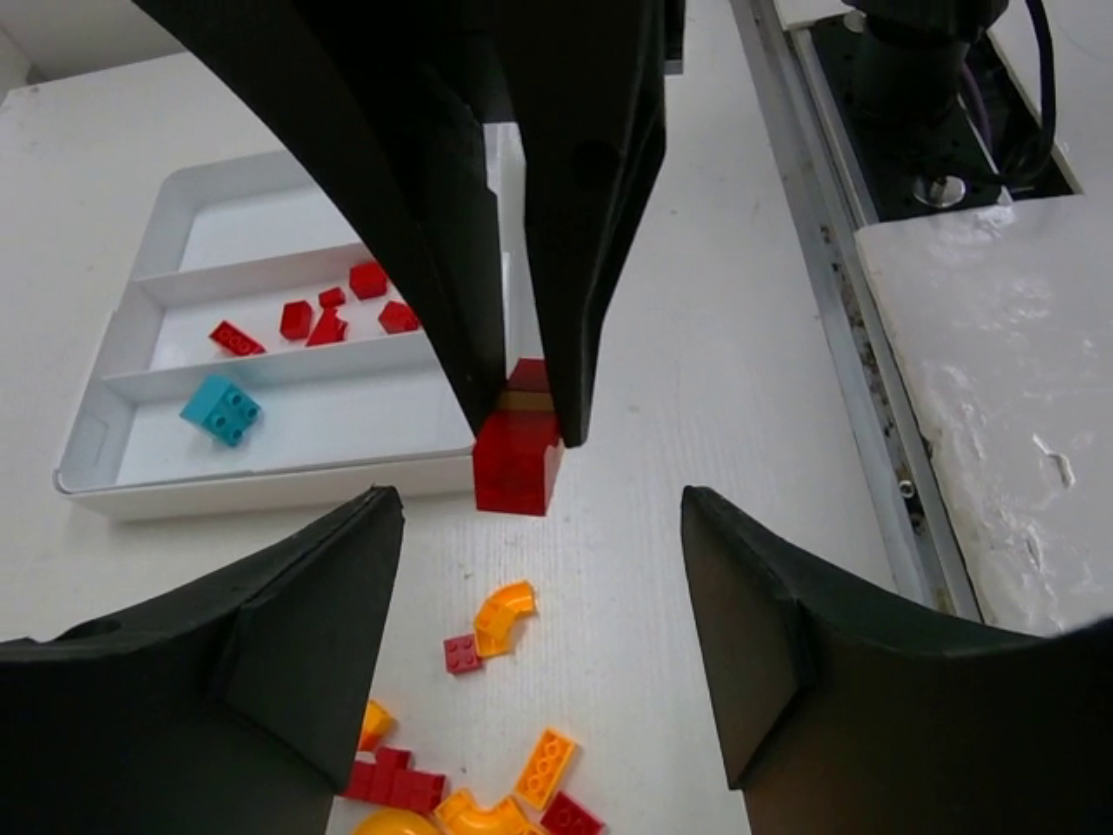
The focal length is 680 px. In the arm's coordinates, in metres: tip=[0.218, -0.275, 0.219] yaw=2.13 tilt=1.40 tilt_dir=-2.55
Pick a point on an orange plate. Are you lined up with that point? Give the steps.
Orange plate: at (543, 766)
Going straight down, the gripper lands at: (534, 501)
Error right in the picture ≈ -0.042 m
Error up in the picture ≈ -0.044 m
Picture right, in the arm's axes = (cos(yaw), sin(yaw)) = (cos(2.13), sin(2.13)) = (-0.531, 0.848)
Picture up, in the arm's axes = (-sin(yaw), cos(yaw)) = (-0.848, -0.531)
Move = error right · picture right + error up · picture up = -0.042 · (-0.531, 0.848) + (-0.044) · (-0.848, -0.531) = (0.060, -0.012) m
Target = tip + move = (0.218, -0.275) + (0.060, -0.012) = (0.278, -0.287) m
Length of the move = √(0.060² + (-0.012)²) = 0.061 m
Lined up (within 0.02 m)? 0.061 ≥ 0.02, so no
